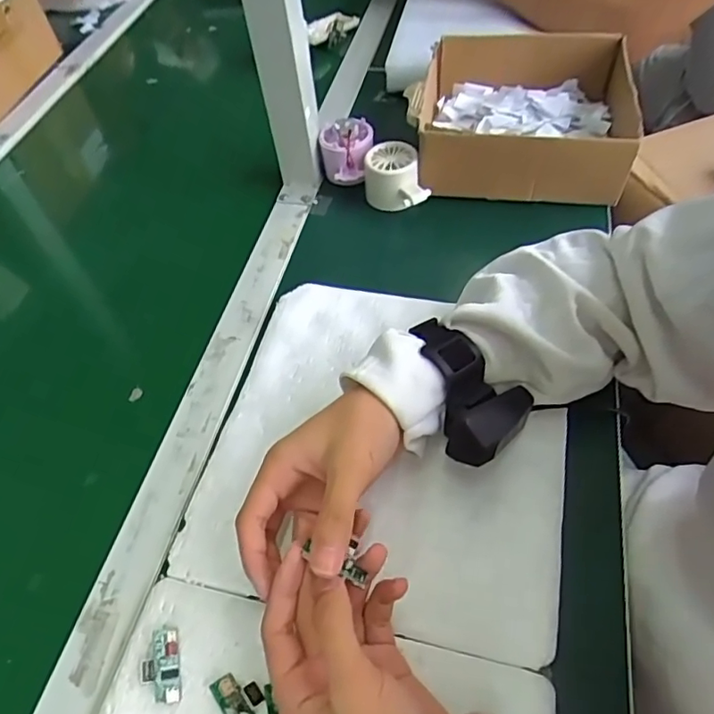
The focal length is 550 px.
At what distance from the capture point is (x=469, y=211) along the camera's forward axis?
1.921ft

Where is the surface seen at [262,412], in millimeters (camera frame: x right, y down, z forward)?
(-74, 44, 432)

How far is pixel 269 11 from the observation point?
0.464m

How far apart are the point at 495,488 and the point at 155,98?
106.7cm

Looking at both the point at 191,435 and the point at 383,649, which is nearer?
the point at 383,649

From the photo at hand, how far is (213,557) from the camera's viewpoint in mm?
362

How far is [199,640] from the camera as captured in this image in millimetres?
328

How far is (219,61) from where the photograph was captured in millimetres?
1051

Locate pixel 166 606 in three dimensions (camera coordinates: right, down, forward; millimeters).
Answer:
(-121, 158, 342)

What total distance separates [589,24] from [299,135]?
38.9 cm

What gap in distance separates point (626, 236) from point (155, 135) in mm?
1080

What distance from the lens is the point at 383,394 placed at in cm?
34.0

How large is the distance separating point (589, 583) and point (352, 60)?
88.1 centimetres

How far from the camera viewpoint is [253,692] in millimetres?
303

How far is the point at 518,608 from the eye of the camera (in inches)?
13.17

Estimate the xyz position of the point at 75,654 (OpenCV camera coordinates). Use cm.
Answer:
(-17.8, 18.9, 34.0)

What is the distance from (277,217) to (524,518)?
1.276ft

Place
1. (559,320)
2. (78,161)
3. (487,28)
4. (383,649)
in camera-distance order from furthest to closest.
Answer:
(78,161) → (487,28) → (559,320) → (383,649)

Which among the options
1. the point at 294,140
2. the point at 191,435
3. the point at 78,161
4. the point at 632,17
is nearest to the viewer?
the point at 191,435

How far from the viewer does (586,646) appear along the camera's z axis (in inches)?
14.55

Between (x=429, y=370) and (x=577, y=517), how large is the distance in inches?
6.57

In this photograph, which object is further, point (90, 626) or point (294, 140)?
point (294, 140)

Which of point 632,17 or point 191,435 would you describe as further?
point 632,17
